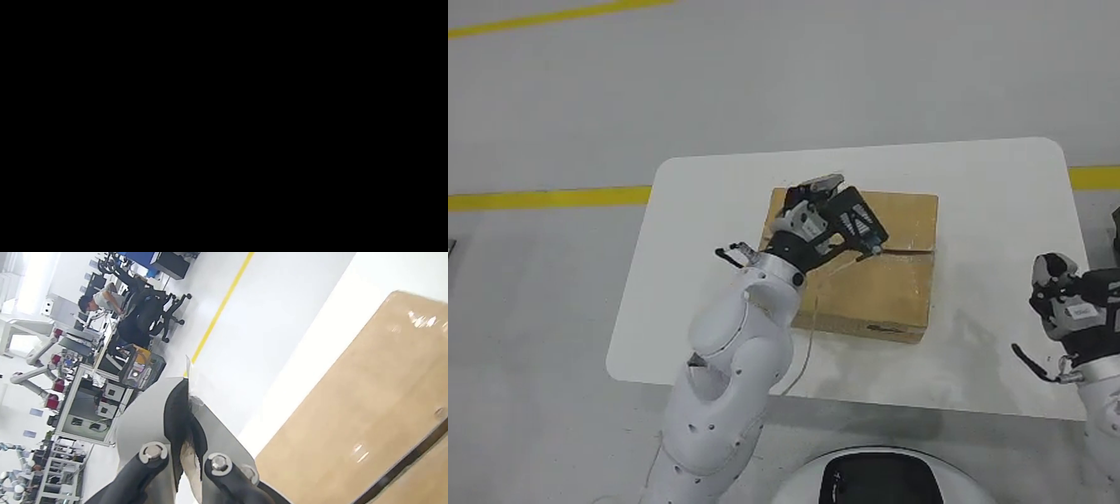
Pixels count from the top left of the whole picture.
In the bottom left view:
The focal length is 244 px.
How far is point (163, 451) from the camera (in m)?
0.091
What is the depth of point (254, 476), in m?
0.090
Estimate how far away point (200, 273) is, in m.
2.939
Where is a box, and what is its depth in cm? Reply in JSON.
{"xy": [406, 434], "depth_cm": 19.2}
